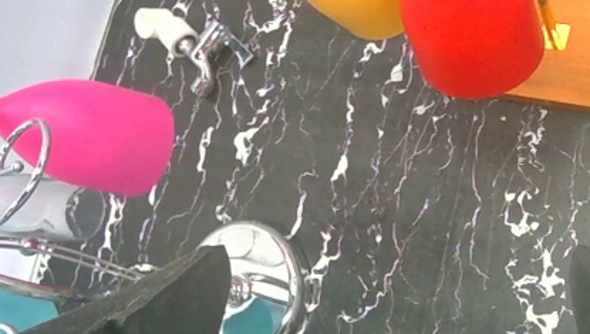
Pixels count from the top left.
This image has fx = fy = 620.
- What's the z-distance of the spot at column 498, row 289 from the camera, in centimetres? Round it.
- It's roughly 51 cm from the lens.
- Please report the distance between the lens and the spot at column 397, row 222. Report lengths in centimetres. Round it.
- The depth is 58 cm.
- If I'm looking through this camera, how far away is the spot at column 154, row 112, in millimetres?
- It's roughly 493 mm from the lens.
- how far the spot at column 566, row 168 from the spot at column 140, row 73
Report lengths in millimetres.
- About 530 mm.
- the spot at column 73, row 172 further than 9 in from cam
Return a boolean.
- True
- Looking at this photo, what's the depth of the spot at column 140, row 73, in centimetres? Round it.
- The depth is 81 cm.
